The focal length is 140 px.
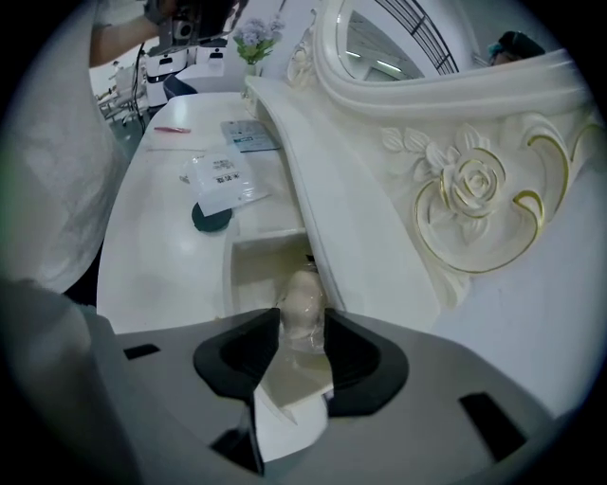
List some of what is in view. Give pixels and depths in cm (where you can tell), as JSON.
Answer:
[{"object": "thin red stick", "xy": [173, 130]}, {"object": "beige makeup sponge", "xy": [303, 304]}, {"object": "small open drawer", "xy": [258, 268], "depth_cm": 17.1}, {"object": "white label", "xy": [220, 181], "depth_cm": 19.4}, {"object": "dark round compact", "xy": [211, 219], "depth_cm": 17.1}]

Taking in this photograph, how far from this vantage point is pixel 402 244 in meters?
0.154

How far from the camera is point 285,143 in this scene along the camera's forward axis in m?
0.167

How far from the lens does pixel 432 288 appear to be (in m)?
0.142

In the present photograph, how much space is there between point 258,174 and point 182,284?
0.676ft

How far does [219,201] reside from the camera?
182mm

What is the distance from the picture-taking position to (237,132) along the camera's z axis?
0.268 metres

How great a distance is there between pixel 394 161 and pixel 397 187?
0.117 ft

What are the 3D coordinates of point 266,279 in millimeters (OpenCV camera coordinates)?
(-47, 49, 168)

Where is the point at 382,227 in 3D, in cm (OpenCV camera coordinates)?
(8.9, -1.4, 15.2)

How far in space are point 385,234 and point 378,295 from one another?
0.229 ft

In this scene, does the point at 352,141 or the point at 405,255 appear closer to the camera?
the point at 405,255

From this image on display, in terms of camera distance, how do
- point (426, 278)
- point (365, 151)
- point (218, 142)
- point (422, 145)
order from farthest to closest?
point (218, 142), point (365, 151), point (426, 278), point (422, 145)

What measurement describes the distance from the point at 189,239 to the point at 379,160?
0.286m

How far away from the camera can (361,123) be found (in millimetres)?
184

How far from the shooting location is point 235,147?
0.245 metres

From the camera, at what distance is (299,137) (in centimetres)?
17.6

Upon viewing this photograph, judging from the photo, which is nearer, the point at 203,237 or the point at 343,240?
the point at 343,240
